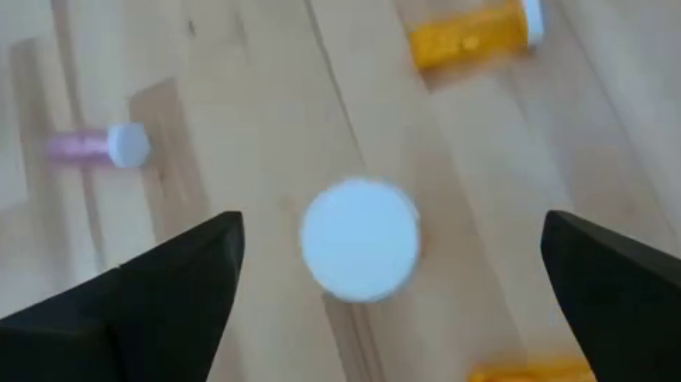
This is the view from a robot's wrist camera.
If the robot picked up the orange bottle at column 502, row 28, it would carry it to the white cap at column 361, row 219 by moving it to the left in the frame.
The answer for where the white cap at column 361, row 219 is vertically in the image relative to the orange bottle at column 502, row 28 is down.
